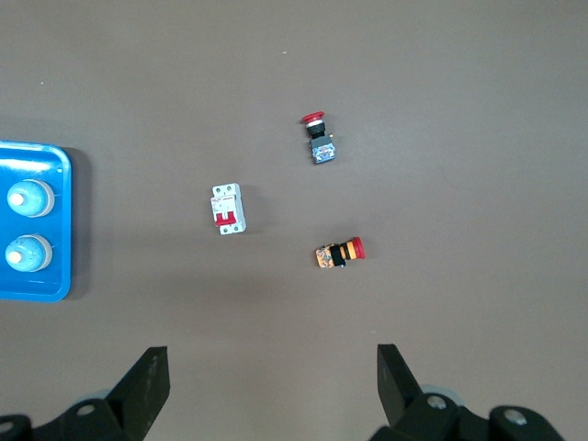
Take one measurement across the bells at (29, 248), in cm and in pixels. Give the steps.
Actual size ≈ 6.1 cm
Edges: (29, 235), (29, 272)
Apparent size = 272 − 235 = 37 px
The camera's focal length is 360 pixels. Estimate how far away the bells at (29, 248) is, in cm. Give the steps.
Distance from the camera = focal length × actual size ÷ apparent size = 360 × 6.1 ÷ 37 = 59.4 cm
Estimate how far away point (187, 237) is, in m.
0.611
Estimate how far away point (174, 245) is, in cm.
61.3
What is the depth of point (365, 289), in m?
0.615
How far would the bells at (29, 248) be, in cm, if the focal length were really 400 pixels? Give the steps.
Distance from the camera = focal length × actual size ÷ apparent size = 400 × 6.1 ÷ 37 = 65.9 cm
